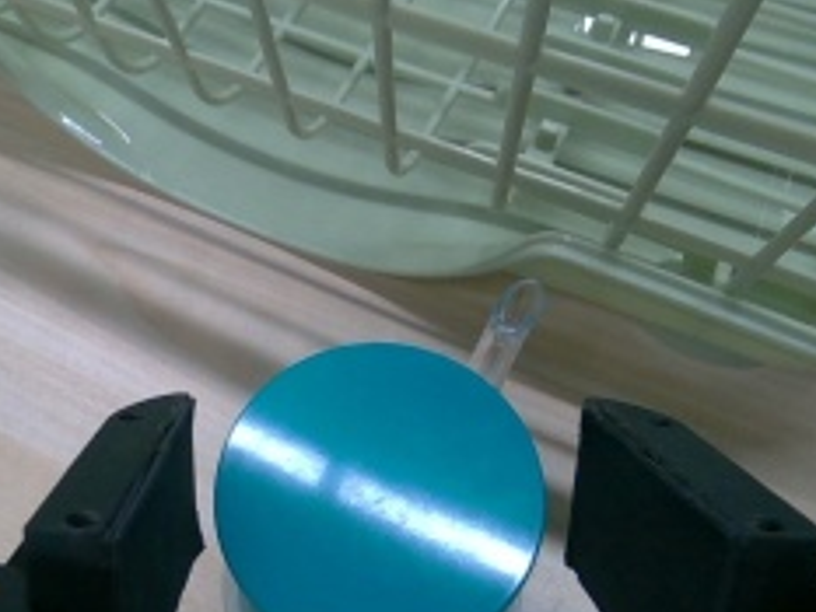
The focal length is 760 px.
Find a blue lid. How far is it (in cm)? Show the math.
Pixel: (379, 494)
Edge pixels: (215, 500), (544, 500)
Size in the image = 544 − 215 = 329 px
Real size ≈ 3.7 cm
Distance = focal length × real size ÷ size in the image = 760 × 3.7 ÷ 329 = 8.5 cm
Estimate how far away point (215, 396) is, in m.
0.232
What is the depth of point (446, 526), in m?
0.095
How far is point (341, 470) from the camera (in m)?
0.083
